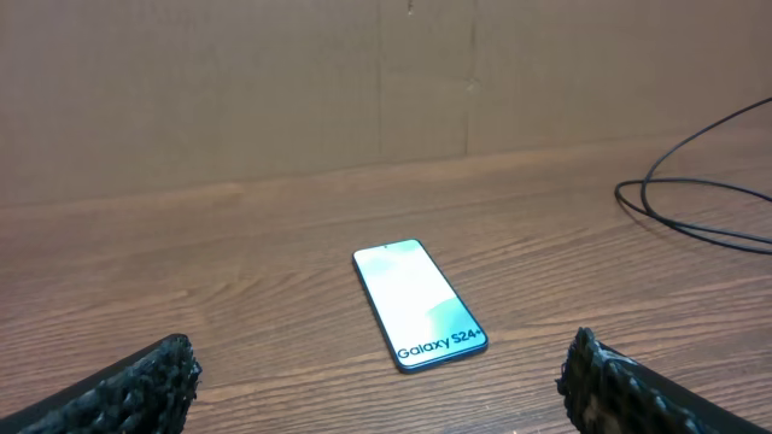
**which way to nudge the arm for the phone at (430, 326), left or right**
Right

**Is the phone at (430, 326) still farther away than 33 cm along the line the tool tip is pointing?**
No

